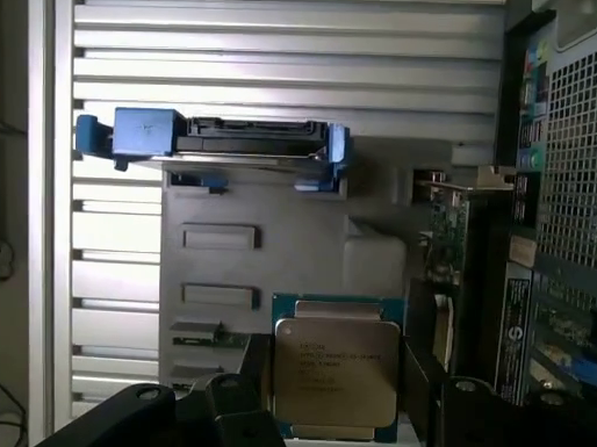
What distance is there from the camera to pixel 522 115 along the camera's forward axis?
0.314m

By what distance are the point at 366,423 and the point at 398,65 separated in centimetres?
27.5

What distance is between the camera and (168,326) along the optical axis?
360mm

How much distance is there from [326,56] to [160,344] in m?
0.257

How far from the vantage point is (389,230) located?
0.343 meters

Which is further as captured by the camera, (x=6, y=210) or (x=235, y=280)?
(x=6, y=210)

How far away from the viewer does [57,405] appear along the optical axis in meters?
0.377

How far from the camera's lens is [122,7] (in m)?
0.349

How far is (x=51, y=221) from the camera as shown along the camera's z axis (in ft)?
1.217

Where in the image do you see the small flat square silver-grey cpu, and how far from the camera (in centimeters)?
[337,373], 13.8 centimeters

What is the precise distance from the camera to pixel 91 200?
364mm

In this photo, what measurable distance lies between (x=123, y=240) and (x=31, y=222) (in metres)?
0.076

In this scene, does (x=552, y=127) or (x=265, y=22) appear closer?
(x=552, y=127)

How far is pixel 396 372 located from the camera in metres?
0.138

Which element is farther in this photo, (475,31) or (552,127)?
(475,31)

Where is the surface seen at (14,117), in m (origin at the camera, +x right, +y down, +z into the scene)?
(-0.744, -0.277, 1.183)

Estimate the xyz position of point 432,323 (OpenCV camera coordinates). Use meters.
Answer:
(0.082, 0.061, 0.279)
